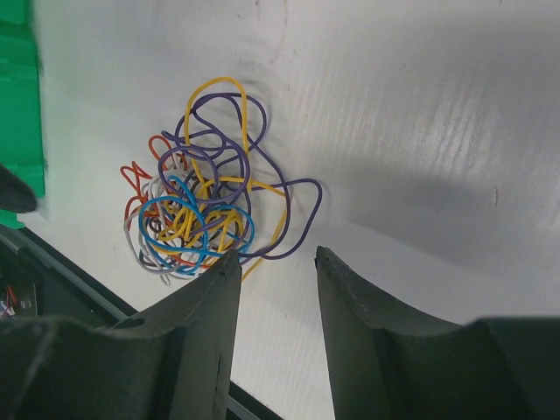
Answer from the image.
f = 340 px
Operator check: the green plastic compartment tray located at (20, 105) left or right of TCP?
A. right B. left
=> B.
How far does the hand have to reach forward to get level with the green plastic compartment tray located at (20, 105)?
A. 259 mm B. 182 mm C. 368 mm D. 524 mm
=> B.
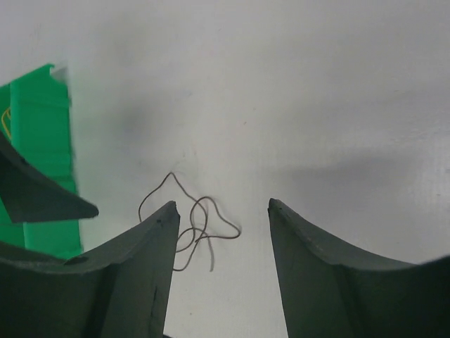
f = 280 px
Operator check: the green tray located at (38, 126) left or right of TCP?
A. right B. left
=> B.
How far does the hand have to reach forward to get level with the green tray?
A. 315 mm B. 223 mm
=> B.
